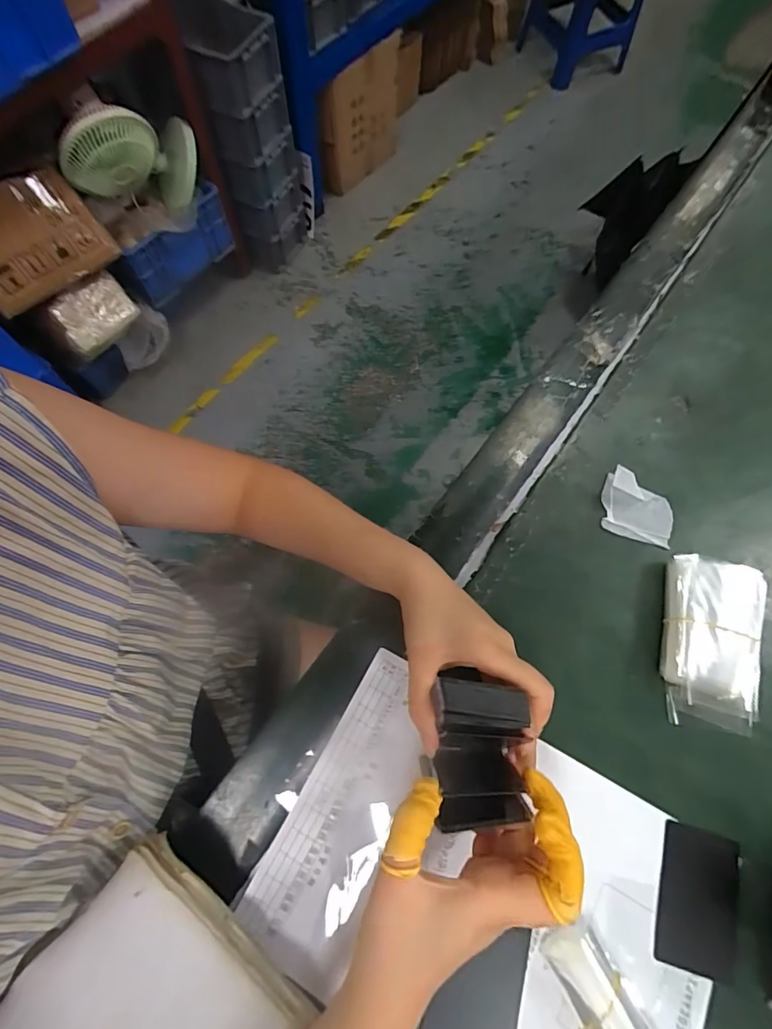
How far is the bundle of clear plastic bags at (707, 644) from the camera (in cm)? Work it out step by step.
Edges: (720, 561), (709, 723)
Actual size ≈ 12.7 cm
Size in pixels = √((720 - 709)² + (723 - 561)²) = 162 px
Focal length ≈ 460 px
Distance from the camera = focal length · actual size / size in pixels = 460 · 12.7 / 162 = 36.1 cm
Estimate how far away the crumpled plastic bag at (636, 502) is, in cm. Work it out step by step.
Edges: (600, 495), (673, 517)
Actual size ≈ 6.6 cm
Size in pixels = √((673 - 600)² + (517 - 495)²) = 76 px
Distance from the camera = focal length · actual size / size in pixels = 460 · 6.6 / 76 = 39.9 cm
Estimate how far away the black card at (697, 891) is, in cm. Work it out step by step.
Edges: (703, 829), (692, 974)
Actual size ≈ 10.2 cm
Size in pixels = √((703 - 692)² + (974 - 829)²) = 145 px
Distance from the camera = focal length · actual size / size in pixels = 460 · 10.2 / 145 = 32.4 cm
